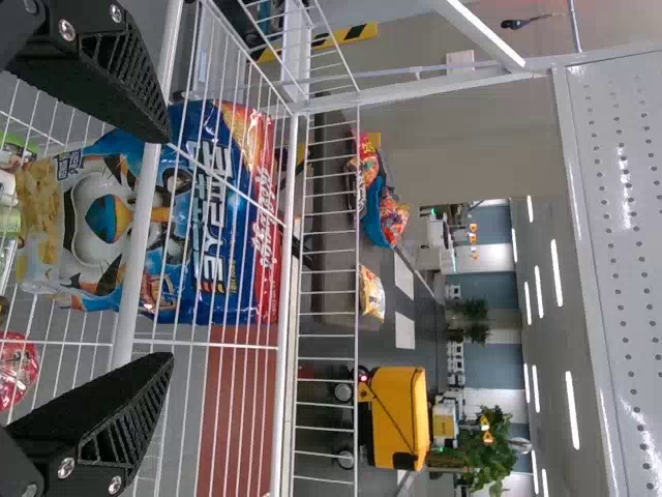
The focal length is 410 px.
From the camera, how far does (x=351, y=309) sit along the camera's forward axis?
53.97 inches

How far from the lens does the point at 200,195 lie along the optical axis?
1.540 ft

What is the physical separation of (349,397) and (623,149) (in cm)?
318.4

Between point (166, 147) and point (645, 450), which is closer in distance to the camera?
point (645, 450)

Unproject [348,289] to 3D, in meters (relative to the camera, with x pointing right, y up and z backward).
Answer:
(0.041, -0.144, -1.355)

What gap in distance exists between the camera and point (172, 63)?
33.8cm

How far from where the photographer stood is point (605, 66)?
473 mm

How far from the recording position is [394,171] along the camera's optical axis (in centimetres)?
201.3

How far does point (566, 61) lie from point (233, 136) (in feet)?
1.35

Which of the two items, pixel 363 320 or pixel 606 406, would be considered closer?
pixel 606 406

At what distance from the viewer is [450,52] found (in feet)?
5.97

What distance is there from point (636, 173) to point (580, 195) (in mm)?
59

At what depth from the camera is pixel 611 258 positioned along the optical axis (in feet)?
1.38

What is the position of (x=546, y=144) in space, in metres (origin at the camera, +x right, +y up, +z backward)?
(0.914, 0.441, -1.755)

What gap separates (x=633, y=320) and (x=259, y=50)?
224.5 cm

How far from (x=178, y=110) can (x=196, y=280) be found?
20.1 cm

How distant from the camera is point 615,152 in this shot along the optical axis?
44.5cm

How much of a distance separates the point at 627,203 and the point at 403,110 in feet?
4.93

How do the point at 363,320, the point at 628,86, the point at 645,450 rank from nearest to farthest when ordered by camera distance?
1. the point at 645,450
2. the point at 628,86
3. the point at 363,320

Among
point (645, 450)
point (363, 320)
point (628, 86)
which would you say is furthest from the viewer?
point (363, 320)

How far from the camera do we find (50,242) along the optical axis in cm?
45.5

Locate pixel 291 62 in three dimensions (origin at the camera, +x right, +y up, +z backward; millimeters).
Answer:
(-193, 799, -1766)
